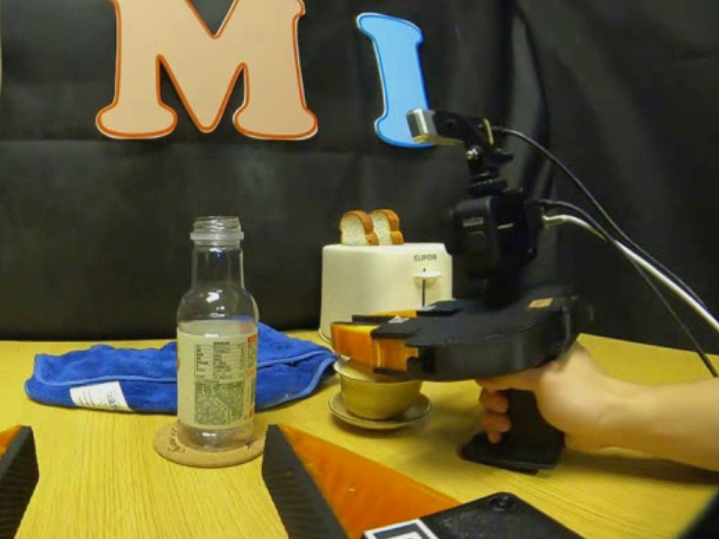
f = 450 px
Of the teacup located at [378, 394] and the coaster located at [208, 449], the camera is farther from the teacup.
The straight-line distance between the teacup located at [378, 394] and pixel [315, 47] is 62 cm.
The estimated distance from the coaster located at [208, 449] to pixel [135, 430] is 8 cm.
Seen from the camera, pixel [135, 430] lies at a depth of 32 cm.
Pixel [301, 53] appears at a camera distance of 66 cm.
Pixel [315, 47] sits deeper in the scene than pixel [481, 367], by 42 cm.
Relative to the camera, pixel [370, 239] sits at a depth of 58 cm.
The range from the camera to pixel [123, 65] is 50 cm.
